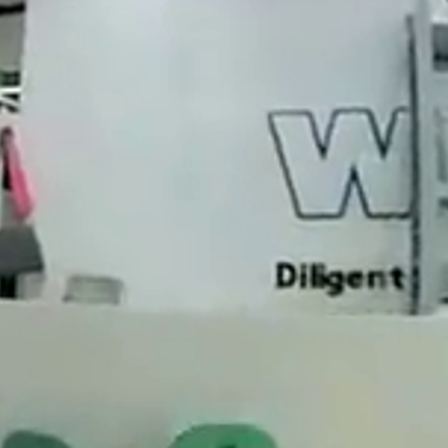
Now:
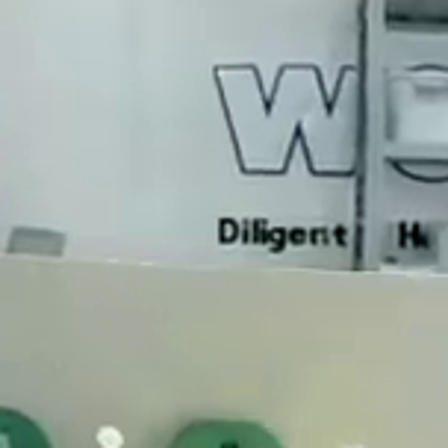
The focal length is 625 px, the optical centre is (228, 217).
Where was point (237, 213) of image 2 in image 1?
[294, 258]
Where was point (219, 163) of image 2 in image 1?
[275, 209]
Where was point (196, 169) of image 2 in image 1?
[252, 215]
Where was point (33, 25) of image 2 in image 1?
[88, 75]
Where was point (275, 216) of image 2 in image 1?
[332, 260]
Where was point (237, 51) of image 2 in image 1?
[291, 97]
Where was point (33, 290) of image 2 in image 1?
[65, 332]
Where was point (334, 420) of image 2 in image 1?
[323, 445]
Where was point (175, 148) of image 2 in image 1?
[231, 195]
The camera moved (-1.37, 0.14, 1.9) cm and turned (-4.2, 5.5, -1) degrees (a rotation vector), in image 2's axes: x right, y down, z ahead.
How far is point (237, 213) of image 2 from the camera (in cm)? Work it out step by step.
Same point in image 1: (294, 258)
Lens distortion: small
Corrected for the turn = (294, 258) rotated by (4.2, -5.5, 1) degrees = (233, 213)
Parallax in x = 233 - 237 = -4 px, too small to triangulate
Depth by eye: about 257.7 cm
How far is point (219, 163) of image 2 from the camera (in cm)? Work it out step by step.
Same point in image 1: (275, 209)
Lens distortion: small
Corrected for the turn = (275, 209) rotated by (4.2, -5.5, 1) degrees = (215, 163)
Parallax in x = 215 - 219 = -4 px, too small to triangulate
Depth by eye: about 256.9 cm
